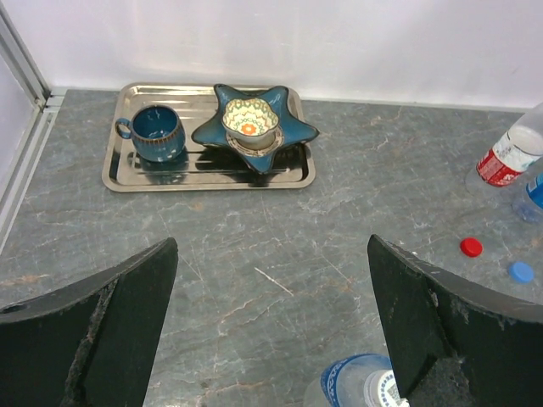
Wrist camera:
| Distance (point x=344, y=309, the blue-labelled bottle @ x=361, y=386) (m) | 0.229 |
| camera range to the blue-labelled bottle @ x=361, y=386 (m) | 0.239 |
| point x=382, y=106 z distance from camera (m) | 0.715 |
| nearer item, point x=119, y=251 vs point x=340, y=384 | point x=340, y=384 |
